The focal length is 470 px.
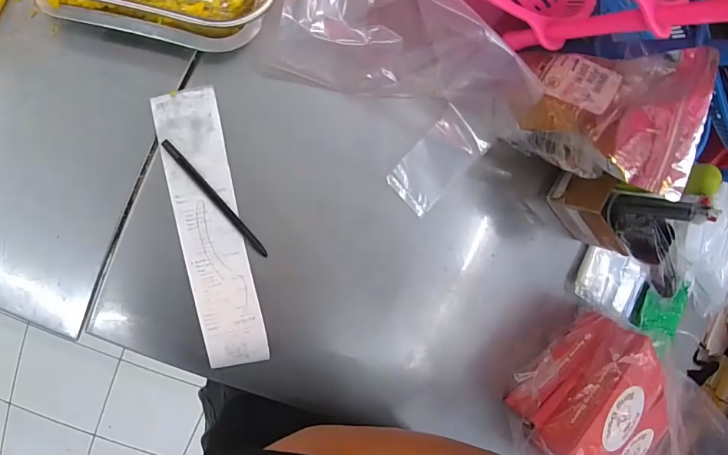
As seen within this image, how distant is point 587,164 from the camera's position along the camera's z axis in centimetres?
38.9

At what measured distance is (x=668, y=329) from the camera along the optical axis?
0.668 m

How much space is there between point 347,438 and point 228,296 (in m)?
0.185

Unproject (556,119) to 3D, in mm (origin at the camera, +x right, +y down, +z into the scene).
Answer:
(185, -103, 414)

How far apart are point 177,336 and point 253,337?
71 mm

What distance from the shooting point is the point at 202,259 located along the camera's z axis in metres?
0.398

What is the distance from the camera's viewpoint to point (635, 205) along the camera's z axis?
42.8 centimetres

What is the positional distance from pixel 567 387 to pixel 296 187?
394 mm

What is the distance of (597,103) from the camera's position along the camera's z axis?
0.386 metres

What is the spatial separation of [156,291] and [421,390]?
0.319m

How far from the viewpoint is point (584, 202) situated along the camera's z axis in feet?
1.576

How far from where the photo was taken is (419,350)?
0.515 m

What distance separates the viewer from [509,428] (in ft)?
1.934

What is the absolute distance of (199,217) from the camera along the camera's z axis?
394 mm

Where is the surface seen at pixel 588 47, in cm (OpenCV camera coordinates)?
(26.1, -20.5, 46.5)

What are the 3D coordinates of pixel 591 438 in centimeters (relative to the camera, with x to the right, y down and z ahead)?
(27.4, 22.8, 46.0)

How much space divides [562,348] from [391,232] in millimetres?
293
